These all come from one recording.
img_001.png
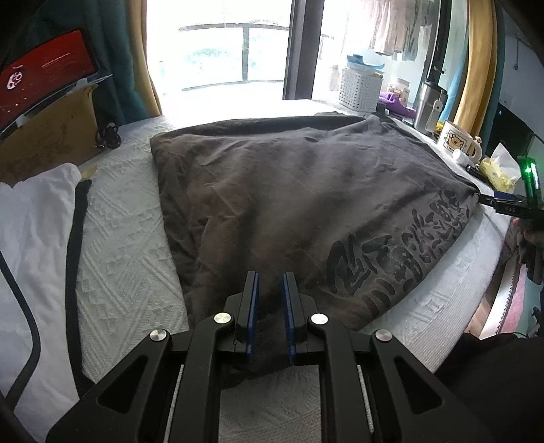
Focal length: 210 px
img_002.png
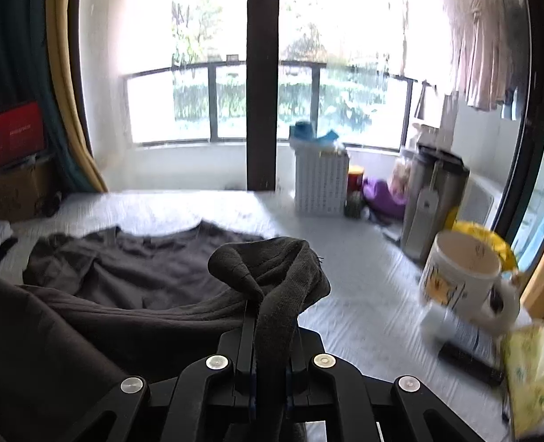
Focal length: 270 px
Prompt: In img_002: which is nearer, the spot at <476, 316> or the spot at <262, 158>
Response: Should be the spot at <476, 316>.

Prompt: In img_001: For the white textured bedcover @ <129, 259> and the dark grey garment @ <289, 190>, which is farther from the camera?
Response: I think the dark grey garment.

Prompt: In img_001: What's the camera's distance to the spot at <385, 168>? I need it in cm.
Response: Around 25.5 cm.

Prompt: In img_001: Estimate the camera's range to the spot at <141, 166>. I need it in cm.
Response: 24.2 cm from the camera.

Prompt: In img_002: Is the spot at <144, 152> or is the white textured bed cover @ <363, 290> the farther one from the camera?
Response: the spot at <144, 152>

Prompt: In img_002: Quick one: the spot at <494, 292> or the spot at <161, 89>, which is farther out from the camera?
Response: That's the spot at <161, 89>.

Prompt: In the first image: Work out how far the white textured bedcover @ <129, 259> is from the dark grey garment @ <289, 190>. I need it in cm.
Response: I get 15.7 cm.

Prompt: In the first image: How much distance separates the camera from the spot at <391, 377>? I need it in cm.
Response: Depth: 4.2 cm.

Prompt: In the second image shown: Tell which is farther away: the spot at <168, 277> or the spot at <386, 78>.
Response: I think the spot at <386, 78>.

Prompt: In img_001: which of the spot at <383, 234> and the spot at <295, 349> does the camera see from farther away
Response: It's the spot at <383, 234>.

